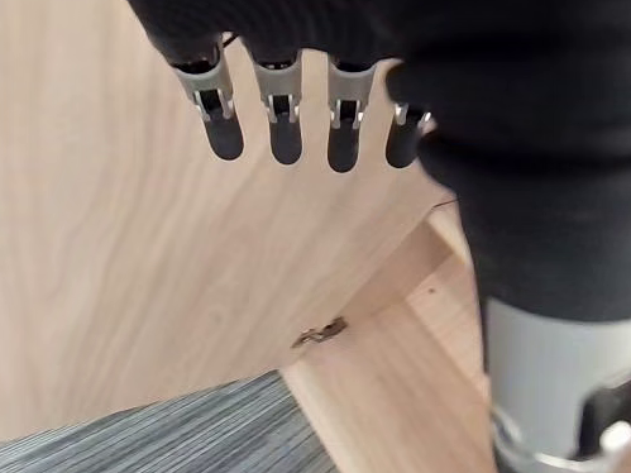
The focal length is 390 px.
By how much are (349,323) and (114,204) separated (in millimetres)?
468

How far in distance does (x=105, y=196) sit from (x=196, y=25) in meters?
0.198

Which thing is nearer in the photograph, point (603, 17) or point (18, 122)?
point (603, 17)

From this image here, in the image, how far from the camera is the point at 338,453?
1.943 feet

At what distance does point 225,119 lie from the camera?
0.151 metres

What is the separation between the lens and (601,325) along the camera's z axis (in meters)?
0.062

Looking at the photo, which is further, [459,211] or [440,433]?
[440,433]

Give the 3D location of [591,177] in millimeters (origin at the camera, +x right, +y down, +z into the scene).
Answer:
(34, -7, 52)

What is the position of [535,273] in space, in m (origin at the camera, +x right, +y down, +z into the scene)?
(0.034, 0.006, 0.062)

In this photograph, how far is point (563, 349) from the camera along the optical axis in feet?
0.216

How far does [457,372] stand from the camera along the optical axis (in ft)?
2.104

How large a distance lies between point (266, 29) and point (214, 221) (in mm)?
249

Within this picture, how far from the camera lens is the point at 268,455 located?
58.2 cm

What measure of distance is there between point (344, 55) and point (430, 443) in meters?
0.634

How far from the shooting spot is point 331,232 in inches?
16.58

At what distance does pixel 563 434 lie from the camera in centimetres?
7.3

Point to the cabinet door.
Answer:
[51,237]

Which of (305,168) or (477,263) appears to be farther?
(305,168)
